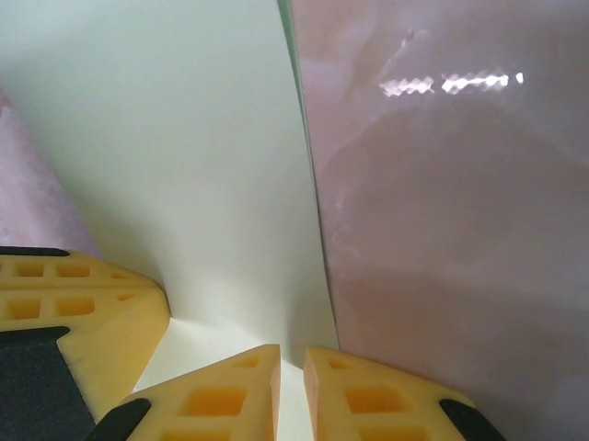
Q1. Depth to the surface at 1,265, please. Measure in millimeters.
A1. 109

Q2. what is distance of the surface at 177,75 to the camera
Measure in millimeters.
A2. 78

Q3. The surface at 229,387 or the surface at 65,39: which one is nearer the camera?
A3. surface at 229,387

Q4. Is the surface at 226,196 nearer to the camera than the surface at 398,153, or the other way round?
A4. surface at 398,153

